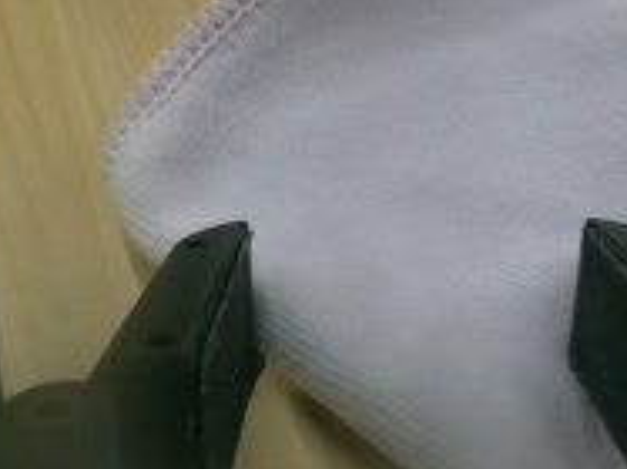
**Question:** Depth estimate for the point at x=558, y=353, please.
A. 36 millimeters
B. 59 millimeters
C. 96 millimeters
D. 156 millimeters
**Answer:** C

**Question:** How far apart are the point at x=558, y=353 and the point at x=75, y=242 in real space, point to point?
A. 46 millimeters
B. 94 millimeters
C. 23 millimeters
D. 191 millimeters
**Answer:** B

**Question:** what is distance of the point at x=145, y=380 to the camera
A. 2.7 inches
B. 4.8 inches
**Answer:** A

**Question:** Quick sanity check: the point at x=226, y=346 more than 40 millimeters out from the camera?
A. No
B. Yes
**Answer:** B

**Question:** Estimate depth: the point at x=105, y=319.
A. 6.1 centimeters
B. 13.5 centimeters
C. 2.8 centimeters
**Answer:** B

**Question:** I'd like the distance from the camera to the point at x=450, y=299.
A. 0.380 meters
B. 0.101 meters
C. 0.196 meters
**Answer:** B

